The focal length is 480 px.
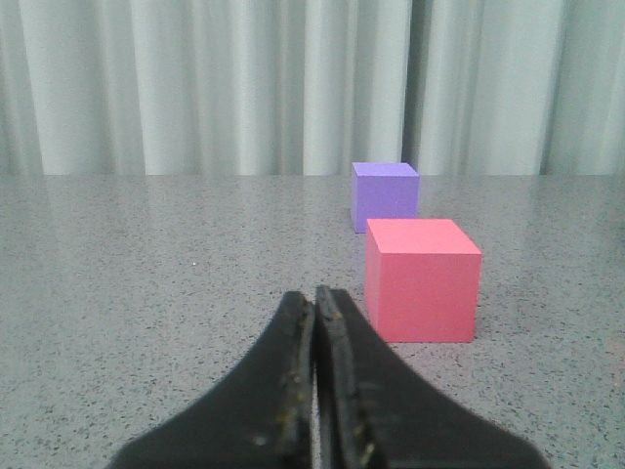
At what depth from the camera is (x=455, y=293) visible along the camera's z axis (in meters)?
0.290

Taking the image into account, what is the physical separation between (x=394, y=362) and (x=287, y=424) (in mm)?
25

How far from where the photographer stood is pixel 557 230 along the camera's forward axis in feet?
1.627

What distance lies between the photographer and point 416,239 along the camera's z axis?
30.0 cm

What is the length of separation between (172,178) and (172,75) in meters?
0.144

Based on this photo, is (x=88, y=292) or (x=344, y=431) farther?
(x=88, y=292)

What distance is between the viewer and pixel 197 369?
10.75 inches

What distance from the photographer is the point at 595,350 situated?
295 mm

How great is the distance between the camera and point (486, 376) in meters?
0.270

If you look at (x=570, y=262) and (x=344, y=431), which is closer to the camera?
(x=344, y=431)

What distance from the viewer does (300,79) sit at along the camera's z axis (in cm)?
69.7

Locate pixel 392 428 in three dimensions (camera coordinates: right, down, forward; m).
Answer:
(0.010, 0.028, 0.062)

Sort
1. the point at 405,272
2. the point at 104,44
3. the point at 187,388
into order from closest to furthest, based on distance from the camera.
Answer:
the point at 187,388 → the point at 405,272 → the point at 104,44

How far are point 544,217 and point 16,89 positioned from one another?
710 millimetres

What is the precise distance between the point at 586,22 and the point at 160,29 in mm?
598

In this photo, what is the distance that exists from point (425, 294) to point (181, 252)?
0.772 feet

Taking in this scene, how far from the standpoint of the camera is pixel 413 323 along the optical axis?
297 mm

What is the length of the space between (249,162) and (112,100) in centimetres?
22.0

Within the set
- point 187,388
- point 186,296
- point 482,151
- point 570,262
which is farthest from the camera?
point 482,151

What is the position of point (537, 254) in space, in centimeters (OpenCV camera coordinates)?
(20.2, 3.8, 43.5)

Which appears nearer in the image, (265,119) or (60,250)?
(60,250)

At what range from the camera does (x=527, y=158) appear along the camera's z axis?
72.2 centimetres

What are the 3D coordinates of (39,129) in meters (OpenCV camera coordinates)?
(-0.381, -0.116, 0.673)
